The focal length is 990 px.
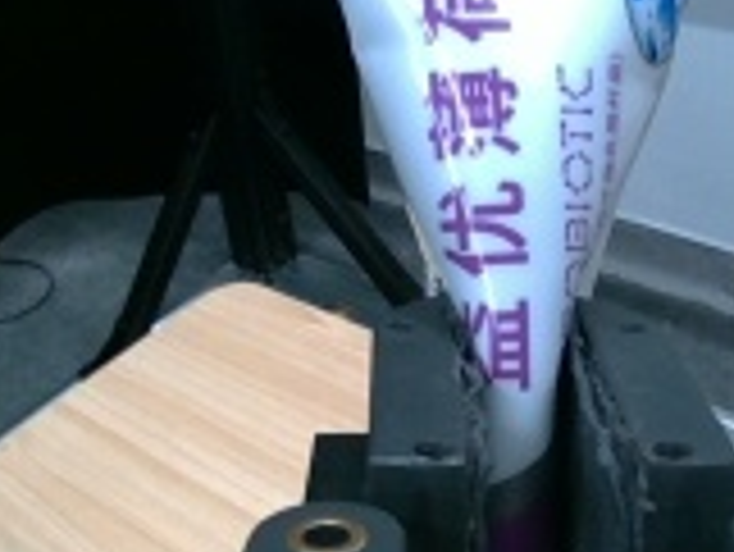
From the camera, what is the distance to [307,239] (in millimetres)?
1820

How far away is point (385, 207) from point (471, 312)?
5.776 feet

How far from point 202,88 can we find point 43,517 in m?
1.099

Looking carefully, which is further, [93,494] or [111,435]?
[111,435]

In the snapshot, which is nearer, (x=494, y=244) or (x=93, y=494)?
(x=494, y=244)

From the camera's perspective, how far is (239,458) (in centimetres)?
48.5

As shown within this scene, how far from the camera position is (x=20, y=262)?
1845 millimetres

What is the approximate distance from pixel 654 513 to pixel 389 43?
0.148 feet

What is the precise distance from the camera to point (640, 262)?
5.182 ft

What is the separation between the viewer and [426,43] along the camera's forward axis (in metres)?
0.085

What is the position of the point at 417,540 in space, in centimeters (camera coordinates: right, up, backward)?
(0.4, -2.1, -7.7)

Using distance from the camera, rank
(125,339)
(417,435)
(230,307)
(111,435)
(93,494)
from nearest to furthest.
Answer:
(417,435) → (93,494) → (111,435) → (230,307) → (125,339)

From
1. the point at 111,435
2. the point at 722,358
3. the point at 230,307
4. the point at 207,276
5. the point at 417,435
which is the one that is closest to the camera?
the point at 417,435

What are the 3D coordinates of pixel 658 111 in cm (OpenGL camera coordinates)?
(42.7, 23.9, -143.4)

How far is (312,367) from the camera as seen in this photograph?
1.752ft

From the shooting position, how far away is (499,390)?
9.2 centimetres

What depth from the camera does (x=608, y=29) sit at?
0.279 ft

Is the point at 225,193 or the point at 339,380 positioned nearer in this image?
the point at 339,380

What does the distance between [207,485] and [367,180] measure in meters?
1.404

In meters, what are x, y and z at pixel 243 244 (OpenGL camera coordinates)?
(-0.197, 0.051, -1.636)

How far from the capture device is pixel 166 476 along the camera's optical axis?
18.94 inches

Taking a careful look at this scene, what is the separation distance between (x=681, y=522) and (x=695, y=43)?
1.385 meters

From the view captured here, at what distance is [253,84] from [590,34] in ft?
4.658
